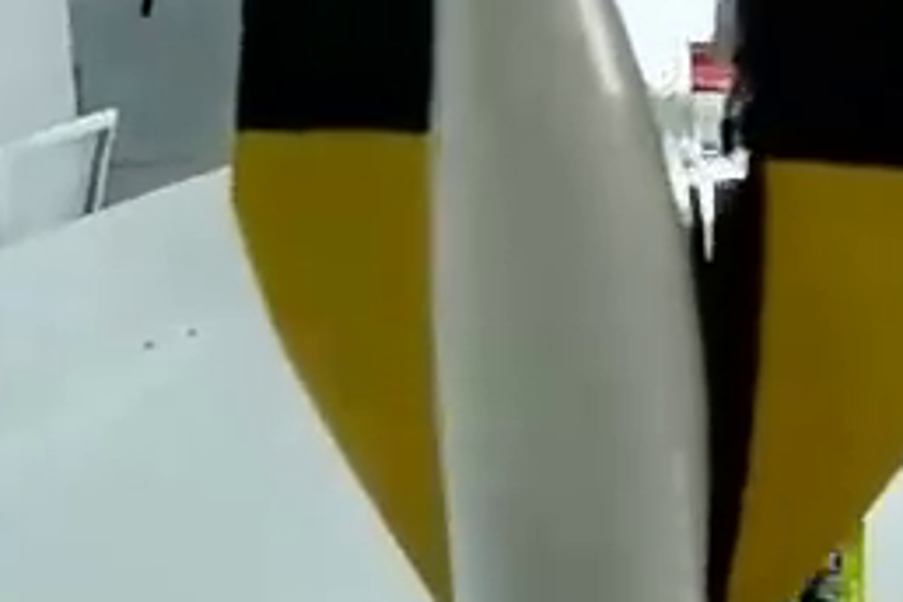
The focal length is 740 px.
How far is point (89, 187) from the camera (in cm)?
115.3
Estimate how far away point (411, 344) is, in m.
0.055
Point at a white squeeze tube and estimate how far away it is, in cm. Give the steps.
Position in the image: (568, 365)
Edges: (436, 334), (694, 317)
Size in the image = sqrt((694 - 436)^2 + (334 - 317)^2) = 259 px
Real size: about 1.8 cm
Distance from the camera = focal length * real size / size in the image = 740 * 1.8 / 259 = 5.1 cm
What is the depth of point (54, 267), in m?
0.680
